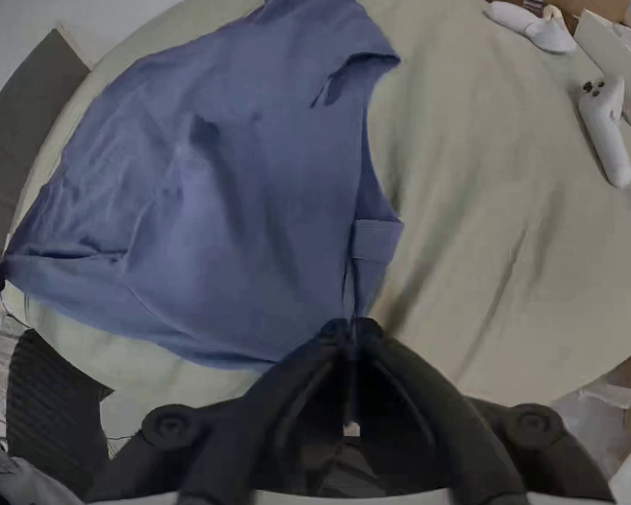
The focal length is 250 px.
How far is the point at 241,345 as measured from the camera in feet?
0.522

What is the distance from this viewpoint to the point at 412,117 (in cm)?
16.9

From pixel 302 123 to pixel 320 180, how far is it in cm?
5.8

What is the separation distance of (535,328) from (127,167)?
14.40 inches

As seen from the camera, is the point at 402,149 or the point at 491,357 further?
the point at 402,149

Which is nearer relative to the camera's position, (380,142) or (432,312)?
(432,312)

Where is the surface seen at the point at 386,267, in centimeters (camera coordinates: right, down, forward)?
(4.2, 0.9, 14.8)

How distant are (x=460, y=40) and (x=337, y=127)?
7.80 inches

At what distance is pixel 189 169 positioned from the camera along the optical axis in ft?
0.606

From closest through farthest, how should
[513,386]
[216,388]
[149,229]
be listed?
[513,386] < [216,388] < [149,229]

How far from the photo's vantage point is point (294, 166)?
0.180m

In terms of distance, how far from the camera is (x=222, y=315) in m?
0.164

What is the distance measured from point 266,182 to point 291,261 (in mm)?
63

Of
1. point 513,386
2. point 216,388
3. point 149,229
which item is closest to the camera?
point 513,386

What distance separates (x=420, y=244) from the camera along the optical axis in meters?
0.146

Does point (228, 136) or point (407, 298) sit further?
point (228, 136)

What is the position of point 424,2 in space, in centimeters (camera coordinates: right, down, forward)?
(14.7, -36.2, 21.9)

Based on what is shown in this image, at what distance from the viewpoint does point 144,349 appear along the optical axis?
7.11 inches

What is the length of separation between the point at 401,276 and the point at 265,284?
0.282 ft

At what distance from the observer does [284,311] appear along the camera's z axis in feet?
0.525

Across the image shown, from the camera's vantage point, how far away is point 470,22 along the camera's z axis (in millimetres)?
188

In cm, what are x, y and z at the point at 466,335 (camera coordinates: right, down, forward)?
(8.5, 5.1, 12.6)

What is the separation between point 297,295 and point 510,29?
415 millimetres
